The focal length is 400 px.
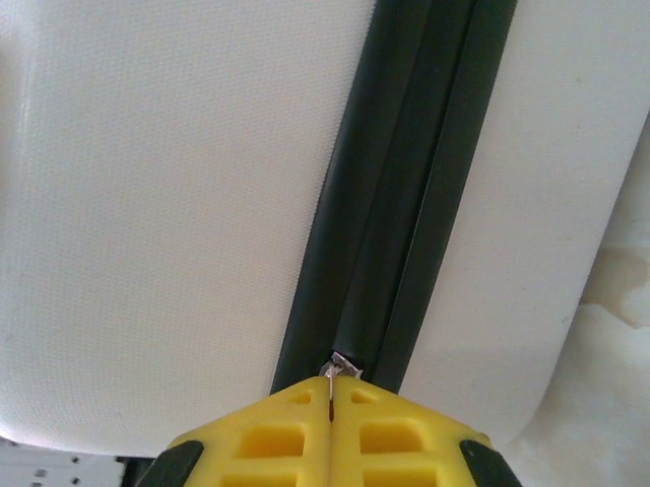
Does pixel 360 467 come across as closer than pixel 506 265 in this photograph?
Yes

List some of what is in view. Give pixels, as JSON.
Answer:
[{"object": "black zipper band", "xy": [406, 203]}]

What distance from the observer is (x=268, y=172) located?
9.5 centimetres

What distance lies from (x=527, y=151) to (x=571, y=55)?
28mm

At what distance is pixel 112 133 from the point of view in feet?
0.28

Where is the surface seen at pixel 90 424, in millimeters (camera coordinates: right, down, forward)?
(-59, 45, 100)

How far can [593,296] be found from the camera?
157 mm

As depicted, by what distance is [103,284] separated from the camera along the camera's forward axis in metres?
0.09

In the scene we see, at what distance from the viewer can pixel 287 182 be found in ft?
0.32

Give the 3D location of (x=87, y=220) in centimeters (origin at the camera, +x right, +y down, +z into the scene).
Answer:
(-5.3, -0.6, 8.8)

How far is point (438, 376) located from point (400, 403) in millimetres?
51

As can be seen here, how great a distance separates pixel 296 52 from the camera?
0.09 metres

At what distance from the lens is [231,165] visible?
0.09m

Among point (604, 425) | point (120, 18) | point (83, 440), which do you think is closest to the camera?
point (120, 18)

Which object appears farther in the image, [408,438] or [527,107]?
[527,107]

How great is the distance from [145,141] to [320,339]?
6.1 centimetres

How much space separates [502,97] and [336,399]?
0.290ft

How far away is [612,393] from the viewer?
0.14 meters
